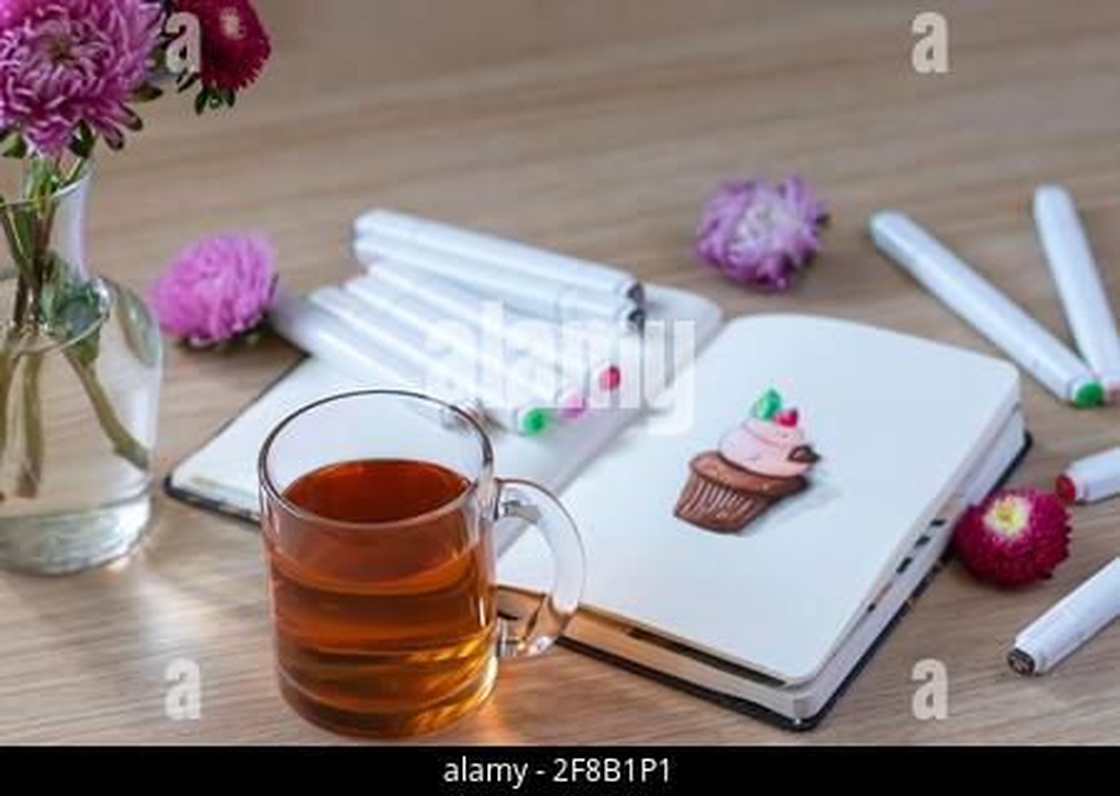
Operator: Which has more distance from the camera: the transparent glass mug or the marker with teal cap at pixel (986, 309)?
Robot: the marker with teal cap
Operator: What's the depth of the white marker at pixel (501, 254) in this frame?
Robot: around 45.0 inches
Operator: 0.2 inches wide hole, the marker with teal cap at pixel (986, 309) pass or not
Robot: no
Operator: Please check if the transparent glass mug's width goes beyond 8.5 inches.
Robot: no
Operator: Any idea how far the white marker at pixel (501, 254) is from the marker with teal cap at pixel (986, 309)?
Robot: around 6.9 inches
